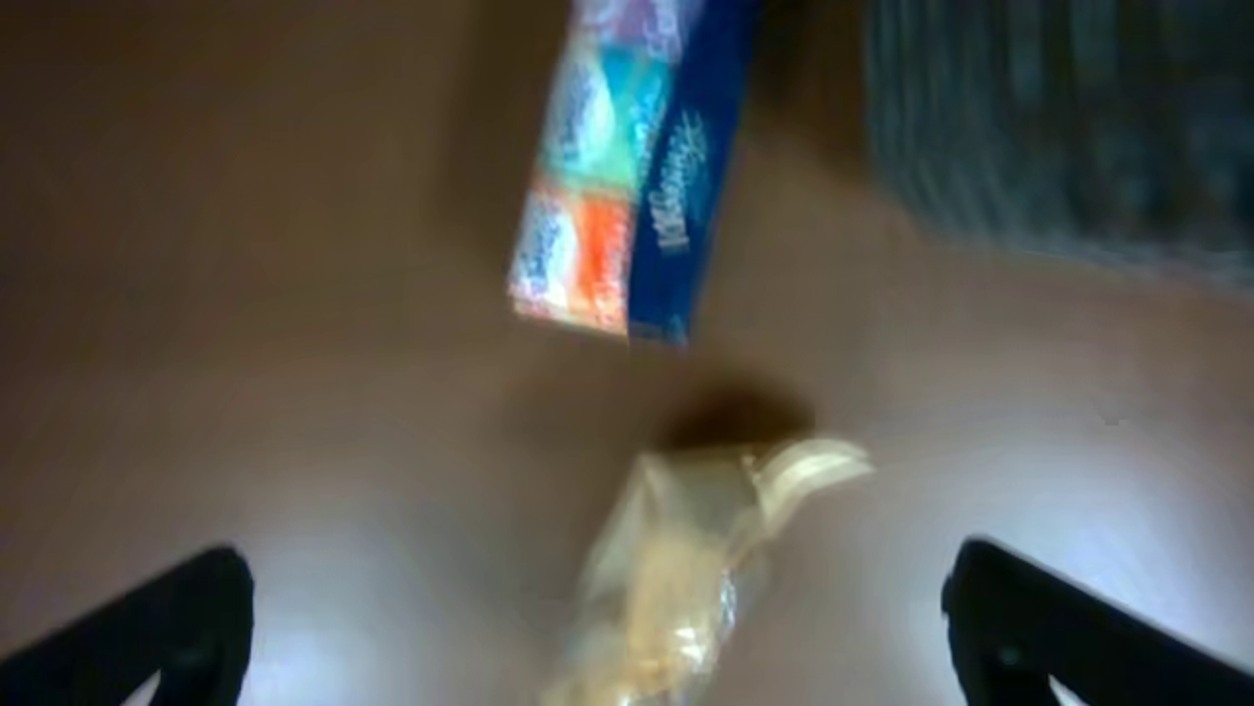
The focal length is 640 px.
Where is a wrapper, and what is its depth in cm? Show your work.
Pixel: (608, 271)
Endpoints: (544, 135), (722, 175)
Size in the image = √((722 - 544)² + (175 - 135)²) = 182 px
Physical size ≈ 7.1 cm
Depth = focal length · physical size / size in the image = 640 · 7.1 / 182 = 25.0 cm
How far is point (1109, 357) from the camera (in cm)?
31.1
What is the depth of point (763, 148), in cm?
30.2
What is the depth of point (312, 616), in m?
0.34
